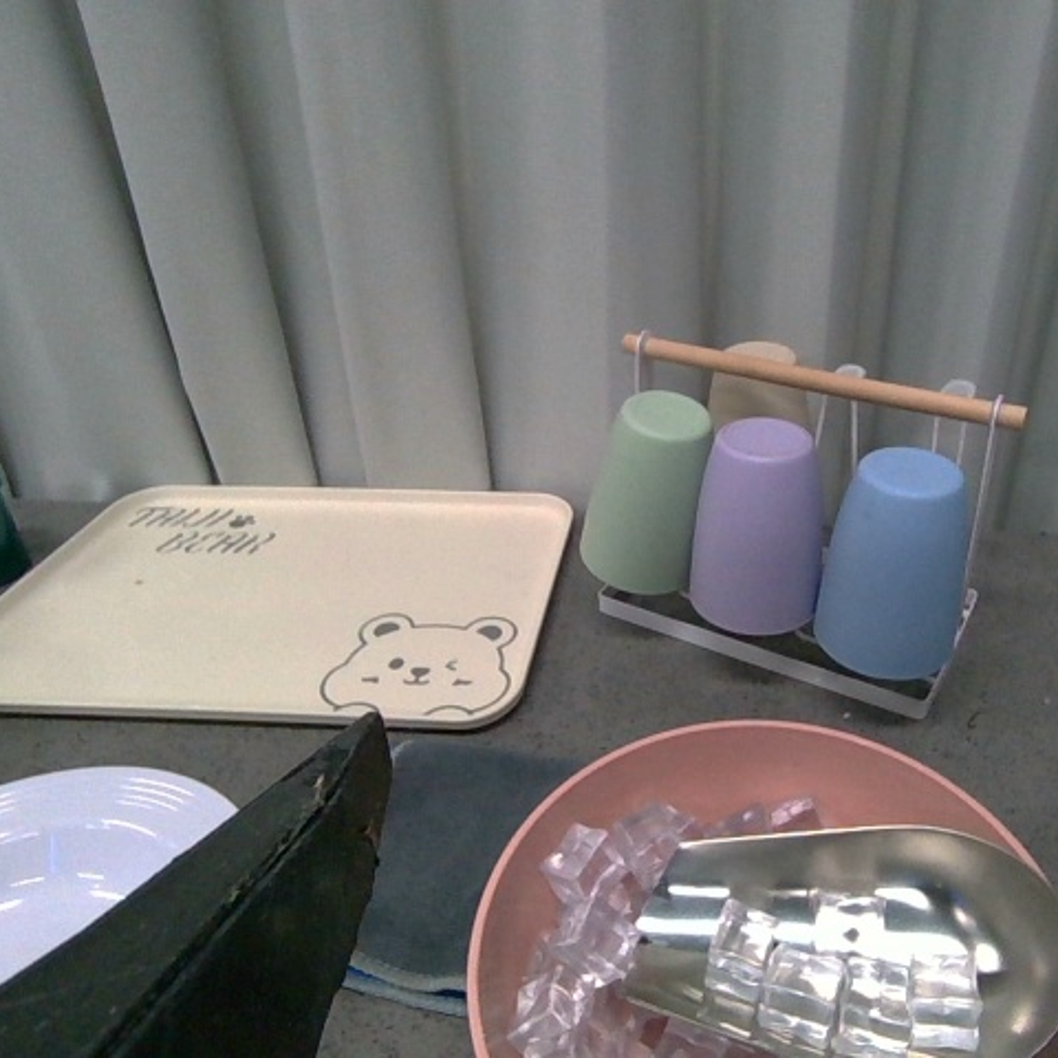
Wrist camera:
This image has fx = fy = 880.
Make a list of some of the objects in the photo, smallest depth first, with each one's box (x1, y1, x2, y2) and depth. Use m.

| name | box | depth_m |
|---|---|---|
| clear ice cube | [831, 957, 913, 1058] | 0.278 |
| clear ice cube | [910, 952, 983, 1051] | 0.279 |
| clear ice cube | [756, 943, 846, 1051] | 0.287 |
| clear ice cube | [811, 893, 884, 957] | 0.302 |
| clear ice cube | [705, 897, 778, 1005] | 0.303 |
| clear ice cube | [549, 899, 639, 987] | 0.314 |
| clear ice cube | [542, 822, 624, 906] | 0.331 |
| clear ice cube | [611, 805, 703, 890] | 0.338 |
| clear ice cube | [769, 796, 824, 833] | 0.362 |
| blue cup | [813, 447, 970, 679] | 0.439 |
| dark gray cloth | [344, 736, 577, 1016] | 0.444 |
| purple cup | [690, 417, 824, 635] | 0.470 |
| green cup | [580, 390, 712, 595] | 0.514 |
| cup drying rack | [597, 331, 1027, 719] | 0.535 |
| beige cup | [708, 342, 811, 432] | 0.565 |

